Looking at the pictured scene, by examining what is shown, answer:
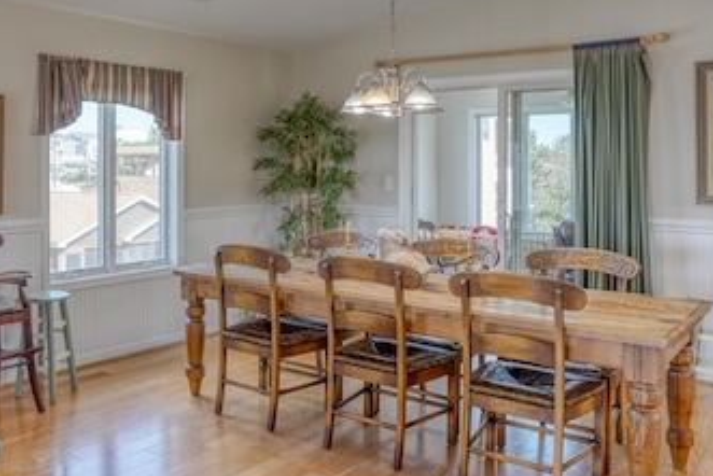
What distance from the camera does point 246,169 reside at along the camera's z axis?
6.33 metres

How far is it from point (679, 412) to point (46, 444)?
3.00m

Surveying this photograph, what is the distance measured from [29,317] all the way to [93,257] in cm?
111

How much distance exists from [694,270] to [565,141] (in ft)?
3.99

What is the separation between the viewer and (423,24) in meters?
5.97

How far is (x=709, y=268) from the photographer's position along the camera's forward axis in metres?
5.16

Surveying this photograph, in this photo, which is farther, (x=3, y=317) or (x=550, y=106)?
(x=550, y=106)

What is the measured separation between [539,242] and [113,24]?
3.61 m

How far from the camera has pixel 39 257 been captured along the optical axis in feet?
15.2

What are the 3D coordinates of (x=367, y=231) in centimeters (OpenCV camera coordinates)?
(7, -7, 648)

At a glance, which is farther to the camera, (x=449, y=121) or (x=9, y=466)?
(x=449, y=121)

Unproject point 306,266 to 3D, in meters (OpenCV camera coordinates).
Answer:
(-0.31, 0.16, 4.32)

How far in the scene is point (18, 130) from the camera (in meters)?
4.43

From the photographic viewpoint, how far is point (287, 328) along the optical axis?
4.14m

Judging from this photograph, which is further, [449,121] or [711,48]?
[449,121]

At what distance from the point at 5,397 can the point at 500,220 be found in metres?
3.78

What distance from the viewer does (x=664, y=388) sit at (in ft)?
10.6

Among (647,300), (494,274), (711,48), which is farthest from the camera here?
(711,48)

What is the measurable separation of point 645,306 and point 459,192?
3.71m

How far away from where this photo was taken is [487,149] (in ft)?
21.7

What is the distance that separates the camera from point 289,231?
641cm

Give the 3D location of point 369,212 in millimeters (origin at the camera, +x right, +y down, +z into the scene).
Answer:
(91, -242, 6497)

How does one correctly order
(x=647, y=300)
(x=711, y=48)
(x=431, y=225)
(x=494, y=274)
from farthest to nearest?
(x=431, y=225) > (x=711, y=48) > (x=647, y=300) > (x=494, y=274)
